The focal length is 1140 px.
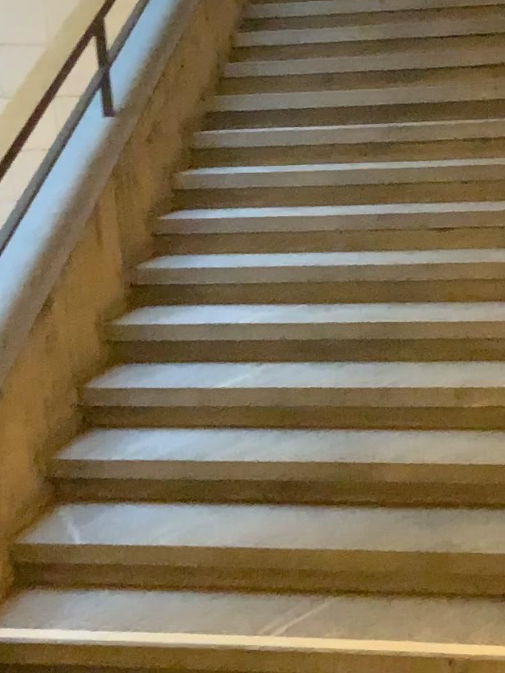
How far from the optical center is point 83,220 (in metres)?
4.15

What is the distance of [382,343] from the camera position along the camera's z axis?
3.98 metres

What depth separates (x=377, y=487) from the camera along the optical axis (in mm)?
3446

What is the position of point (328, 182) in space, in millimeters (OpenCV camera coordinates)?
(321, -638, 4777)

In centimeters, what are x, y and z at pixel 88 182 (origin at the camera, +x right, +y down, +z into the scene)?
(-60, -56, 426)

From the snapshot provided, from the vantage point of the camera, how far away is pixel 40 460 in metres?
3.66

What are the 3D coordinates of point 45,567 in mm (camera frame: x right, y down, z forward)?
(-611, 685, 3384)

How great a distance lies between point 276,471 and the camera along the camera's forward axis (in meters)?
3.55

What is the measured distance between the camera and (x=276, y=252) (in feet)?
14.7

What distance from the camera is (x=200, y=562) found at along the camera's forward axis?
3.28 meters

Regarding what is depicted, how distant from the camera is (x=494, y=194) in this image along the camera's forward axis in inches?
178

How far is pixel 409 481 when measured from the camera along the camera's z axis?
344 centimetres
